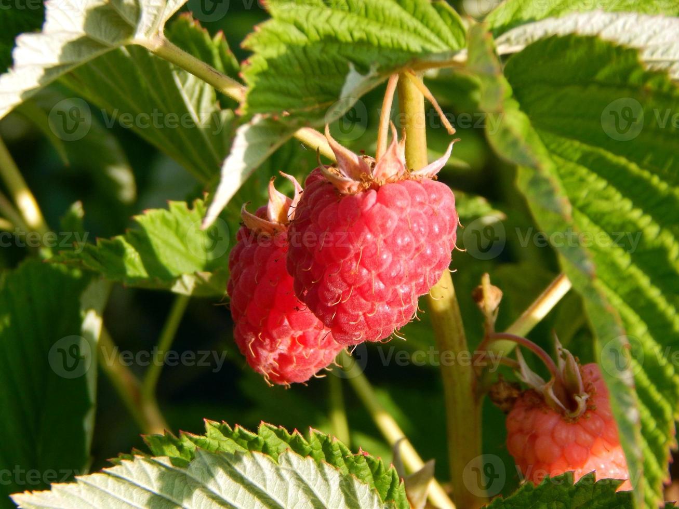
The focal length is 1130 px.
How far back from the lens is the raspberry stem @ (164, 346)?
19.6 centimetres
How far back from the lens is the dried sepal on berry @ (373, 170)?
13.0 centimetres
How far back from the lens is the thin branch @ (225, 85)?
12.9 centimetres
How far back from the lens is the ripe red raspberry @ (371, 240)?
12.9 centimetres
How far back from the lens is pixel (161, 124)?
17.2 centimetres
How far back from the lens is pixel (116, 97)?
16.6 centimetres
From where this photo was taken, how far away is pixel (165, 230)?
16.6 centimetres
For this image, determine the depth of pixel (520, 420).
14.5 centimetres
